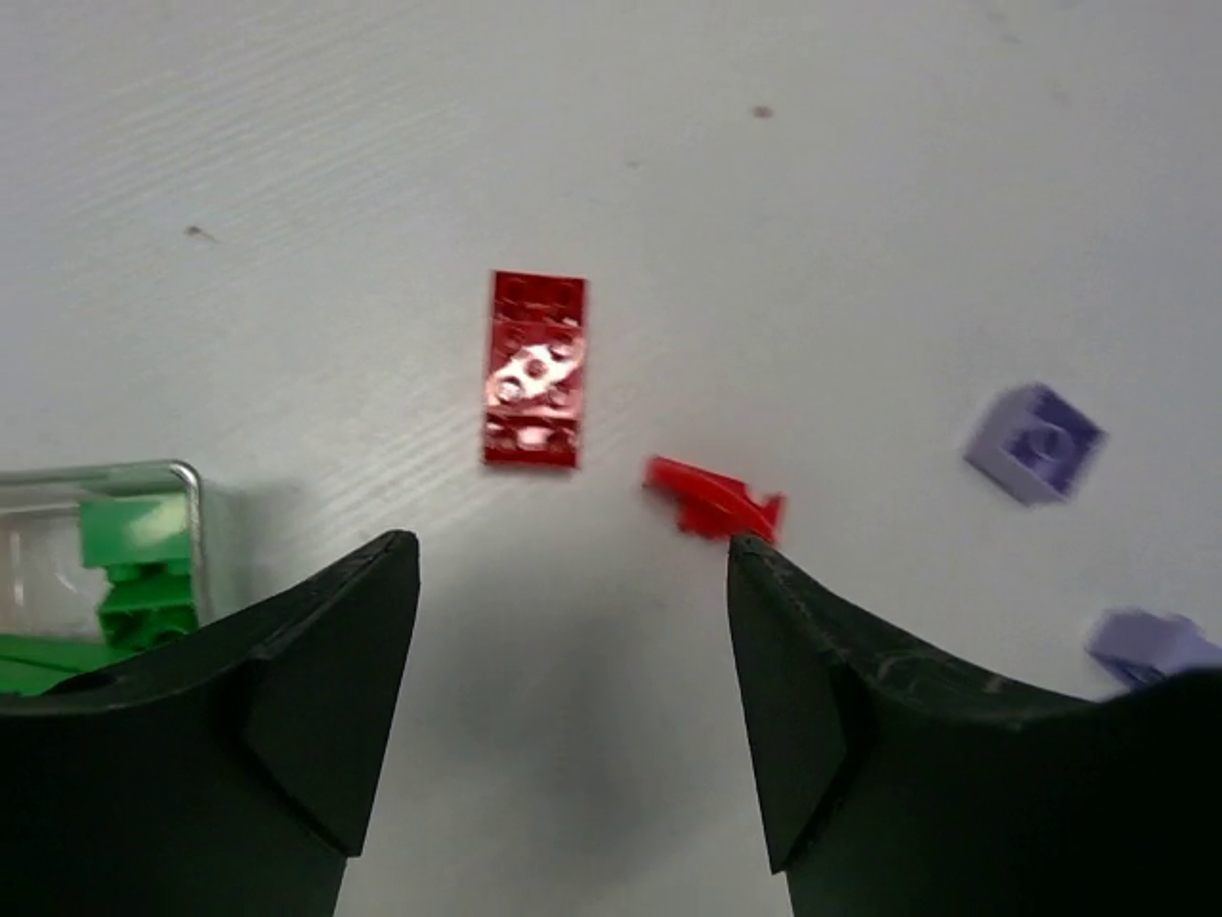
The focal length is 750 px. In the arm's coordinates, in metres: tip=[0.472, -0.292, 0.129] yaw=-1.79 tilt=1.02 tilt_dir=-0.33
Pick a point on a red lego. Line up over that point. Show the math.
Red lego: pixel (537, 342)
Where the gripper would land: (530, 553)
Error right in the image ~ 0.000 m
Error up in the image ~ 0.068 m
Image right, in the arm's axes = (cos(yaw), sin(yaw)) = (cos(-1.79), sin(-1.79)) = (-0.217, -0.976)
Image up, in the arm's axes = (-sin(yaw), cos(yaw)) = (0.976, -0.217)
Move = error right * image right + error up * image up = 0.000 * (-0.217, -0.976) + 0.068 * (0.976, -0.217) = (0.066, -0.015) m
New position = tip + move = (0.472, -0.292) + (0.066, -0.015) = (0.538, -0.307) m
Length of the move = sqrt(0.066**2 + (-0.015)**2) = 0.068 m
Lined up to begin with (within 0.02 m)? 0.068 >= 0.02, so no
